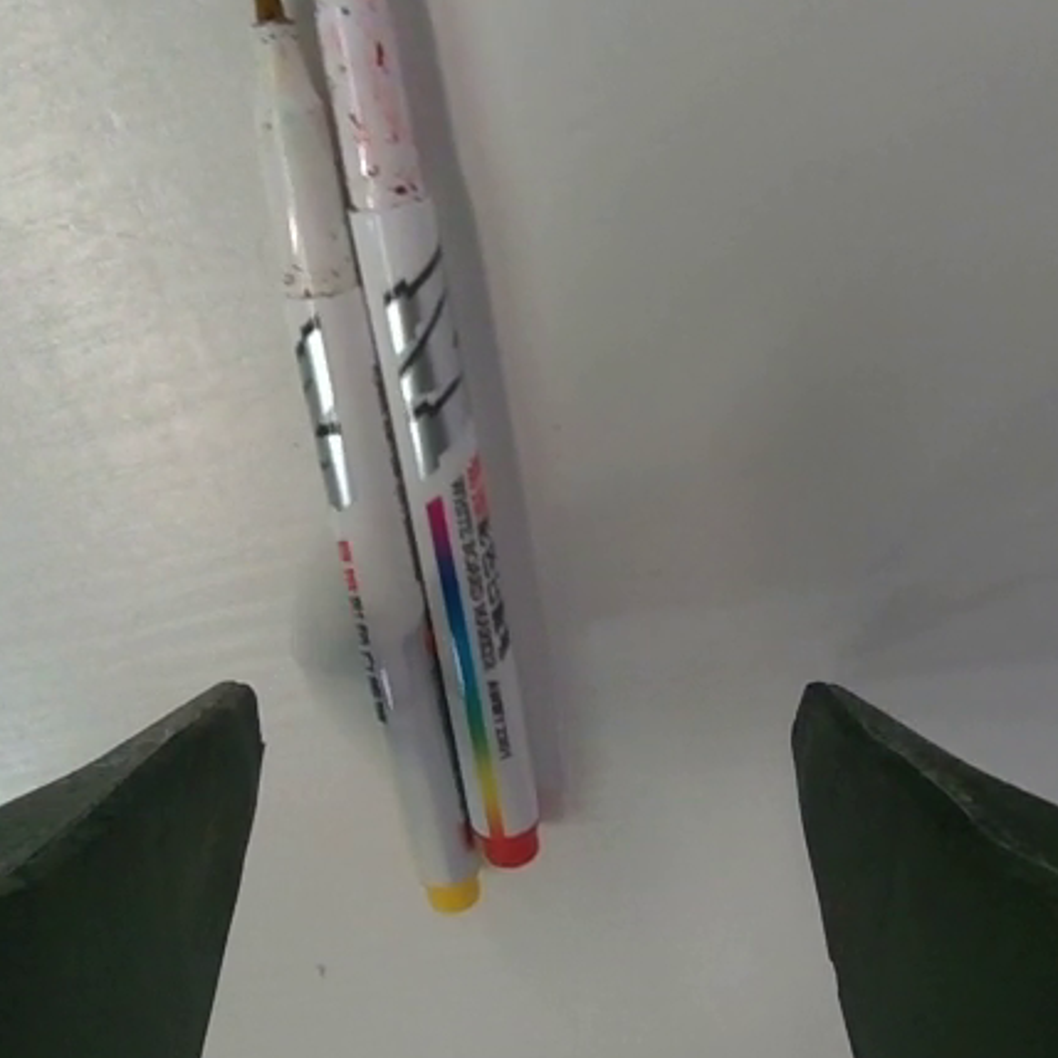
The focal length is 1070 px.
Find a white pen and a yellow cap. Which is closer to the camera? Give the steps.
White pen: pixel (381, 161), depth ≈ 12.2 cm
Yellow cap: pixel (456, 901), depth ≈ 17.0 cm
Compare the depths: 12.2 < 17.0
Closer: white pen
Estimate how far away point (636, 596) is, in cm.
15.3
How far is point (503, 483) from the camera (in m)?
0.146
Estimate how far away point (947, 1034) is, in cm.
9.5
